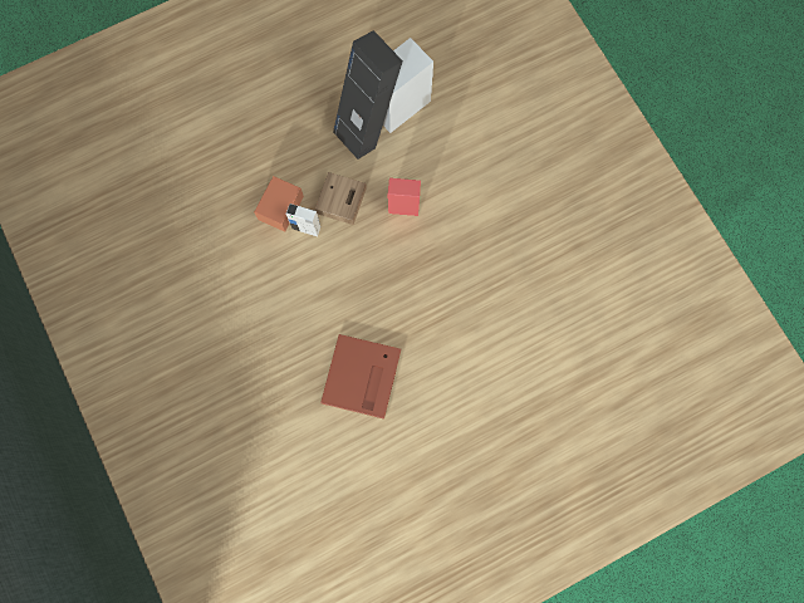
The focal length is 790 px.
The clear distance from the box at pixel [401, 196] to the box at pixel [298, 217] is 4.0 inches.
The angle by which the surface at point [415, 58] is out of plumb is 90°.
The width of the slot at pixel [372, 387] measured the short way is 0.6 inches.
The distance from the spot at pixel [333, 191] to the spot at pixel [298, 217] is 3.3 inches.
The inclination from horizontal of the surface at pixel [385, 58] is 16°.
